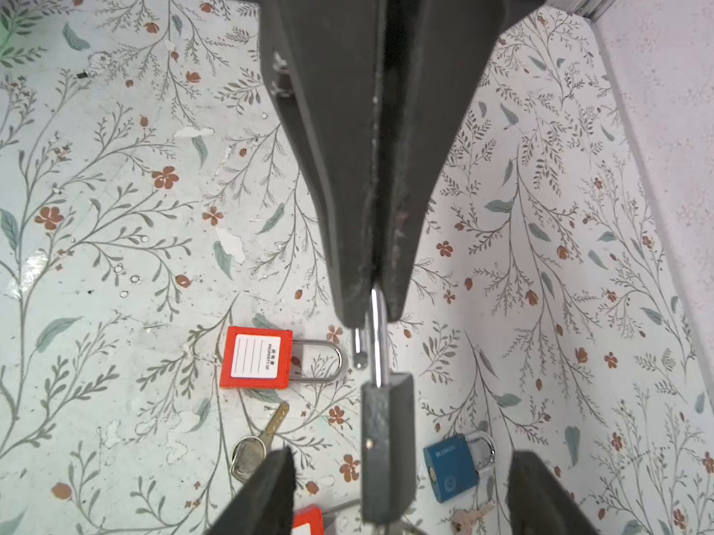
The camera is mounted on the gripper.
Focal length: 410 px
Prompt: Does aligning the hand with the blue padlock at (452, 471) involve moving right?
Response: Yep.

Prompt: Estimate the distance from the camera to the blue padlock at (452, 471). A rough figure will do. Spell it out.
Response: Three hundred fourteen millimetres.

